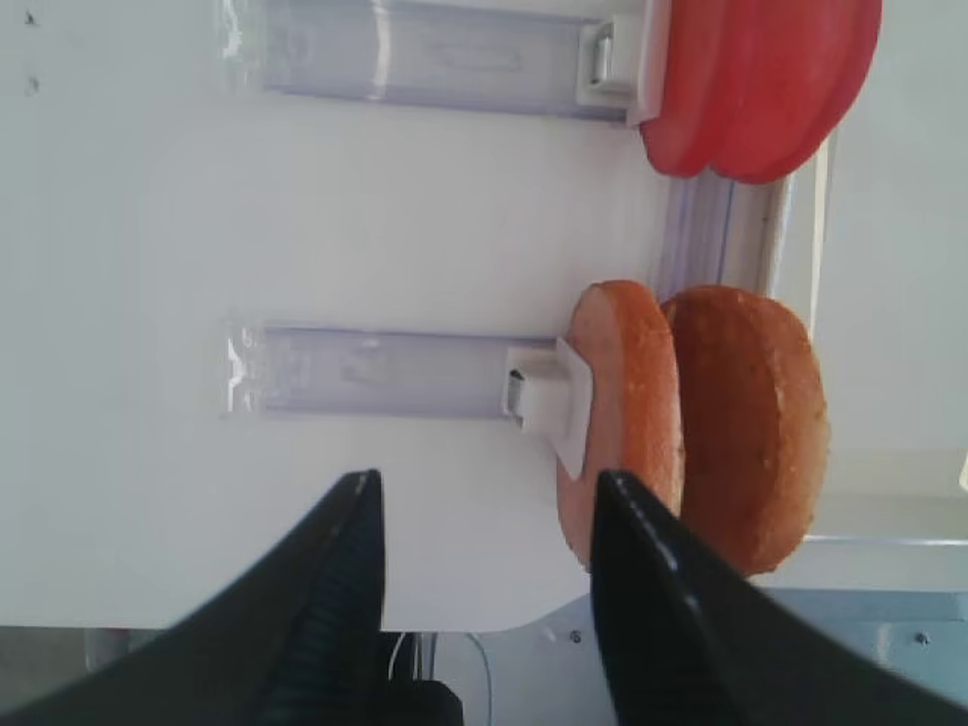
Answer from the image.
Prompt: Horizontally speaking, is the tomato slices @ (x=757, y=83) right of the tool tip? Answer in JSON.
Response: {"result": true}

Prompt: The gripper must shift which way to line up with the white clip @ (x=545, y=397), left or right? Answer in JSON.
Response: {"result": "right"}

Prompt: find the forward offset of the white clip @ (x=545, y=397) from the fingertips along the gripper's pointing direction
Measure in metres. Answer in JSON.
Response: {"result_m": 0.123}

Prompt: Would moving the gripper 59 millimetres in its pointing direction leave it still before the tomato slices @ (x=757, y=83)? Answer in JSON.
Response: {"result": true}

